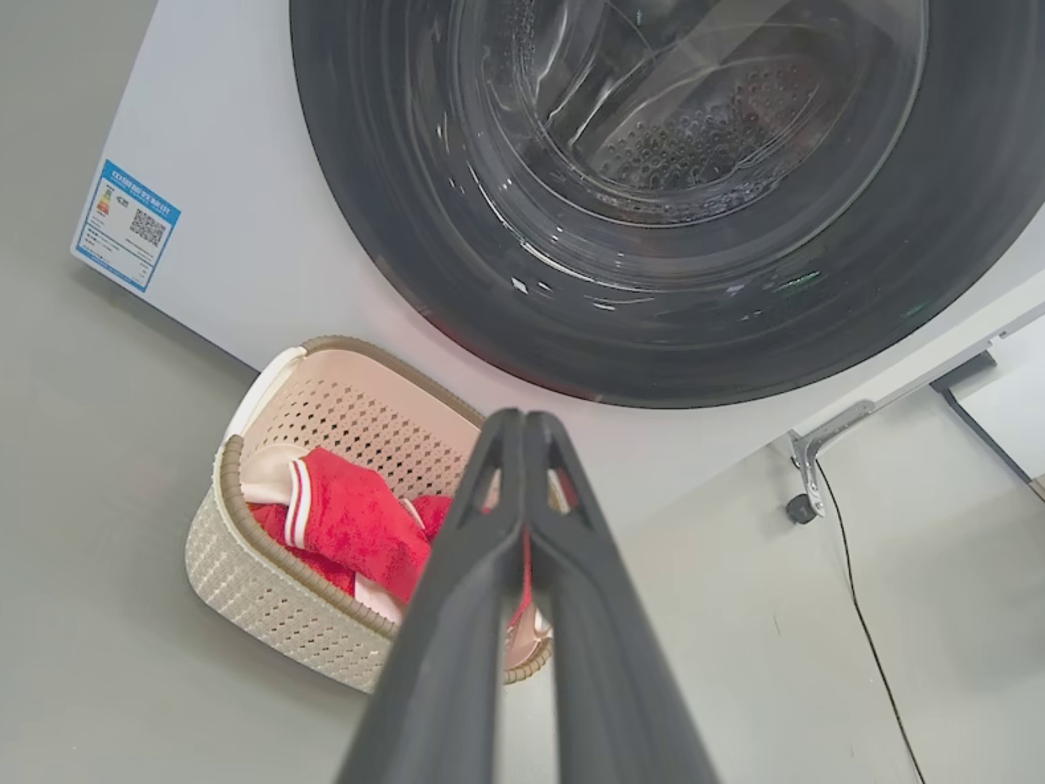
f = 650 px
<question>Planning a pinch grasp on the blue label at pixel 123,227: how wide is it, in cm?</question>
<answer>That'd be about 6.7 cm.</answer>
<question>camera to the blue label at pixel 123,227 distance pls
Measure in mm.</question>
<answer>The blue label at pixel 123,227 sits about 500 mm away.</answer>
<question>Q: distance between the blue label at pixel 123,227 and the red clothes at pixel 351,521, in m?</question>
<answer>Just about 0.288 m.</answer>
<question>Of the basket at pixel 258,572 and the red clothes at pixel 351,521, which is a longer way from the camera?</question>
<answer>The red clothes is the more distant one.</answer>
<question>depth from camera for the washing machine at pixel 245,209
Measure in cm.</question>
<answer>I'd estimate 47.5 cm.</answer>
